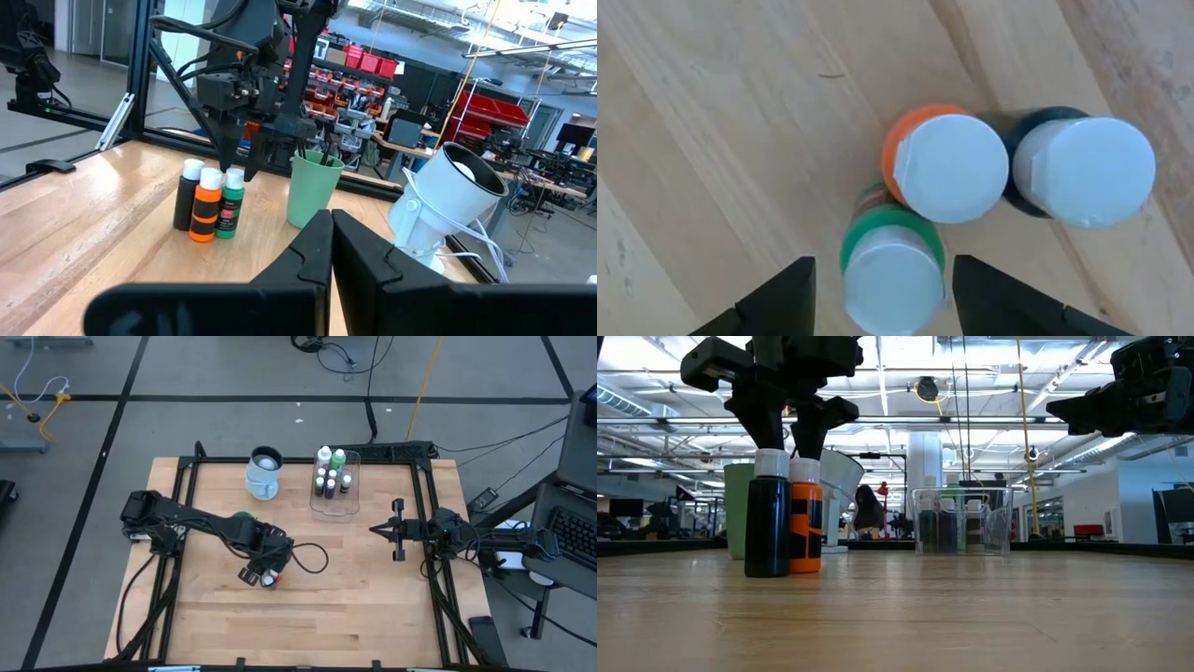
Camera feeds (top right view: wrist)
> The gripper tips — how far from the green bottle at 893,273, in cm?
1.2 cm.
